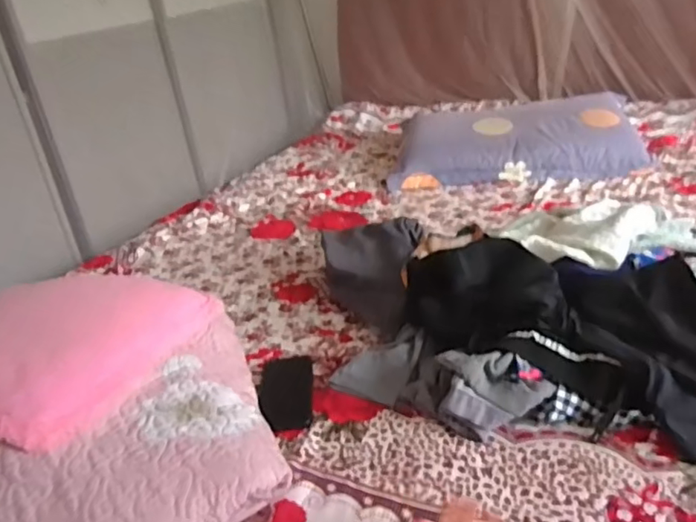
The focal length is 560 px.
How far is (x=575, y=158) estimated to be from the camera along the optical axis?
1447mm

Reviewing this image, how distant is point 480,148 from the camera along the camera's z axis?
4.912 feet

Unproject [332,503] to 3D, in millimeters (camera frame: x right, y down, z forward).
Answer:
(-18, 280, 647)

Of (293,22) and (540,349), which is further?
(293,22)

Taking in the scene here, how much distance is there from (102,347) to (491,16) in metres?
1.564

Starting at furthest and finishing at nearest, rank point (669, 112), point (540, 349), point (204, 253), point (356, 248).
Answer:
1. point (669, 112)
2. point (204, 253)
3. point (356, 248)
4. point (540, 349)

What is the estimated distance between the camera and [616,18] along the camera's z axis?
1.685m

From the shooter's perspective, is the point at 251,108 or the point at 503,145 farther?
the point at 251,108

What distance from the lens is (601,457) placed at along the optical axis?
674 millimetres

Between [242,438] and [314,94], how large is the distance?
1.706m

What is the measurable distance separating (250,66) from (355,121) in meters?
0.431

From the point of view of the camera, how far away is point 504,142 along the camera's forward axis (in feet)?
4.912

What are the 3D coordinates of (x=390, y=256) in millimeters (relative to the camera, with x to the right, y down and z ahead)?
(77, -9, 1033)

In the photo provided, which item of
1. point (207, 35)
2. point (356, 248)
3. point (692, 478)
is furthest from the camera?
point (207, 35)

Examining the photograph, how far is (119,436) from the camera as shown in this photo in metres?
0.659

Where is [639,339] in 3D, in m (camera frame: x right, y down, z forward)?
(0.386, 0.104, 0.743)

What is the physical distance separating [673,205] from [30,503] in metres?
1.310

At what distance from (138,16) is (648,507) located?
173.3 centimetres

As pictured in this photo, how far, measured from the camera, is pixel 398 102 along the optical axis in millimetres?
1993

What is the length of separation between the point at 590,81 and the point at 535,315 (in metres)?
1.290

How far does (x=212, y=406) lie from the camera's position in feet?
2.390

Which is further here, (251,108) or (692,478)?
(251,108)

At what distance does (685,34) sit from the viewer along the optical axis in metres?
1.684
